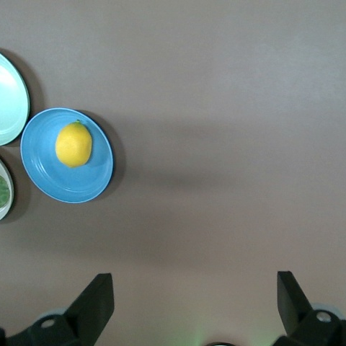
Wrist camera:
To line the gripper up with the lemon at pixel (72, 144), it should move 24.8 cm to the left and 7.5 cm up.
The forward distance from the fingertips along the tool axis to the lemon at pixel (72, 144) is 36.5 cm.
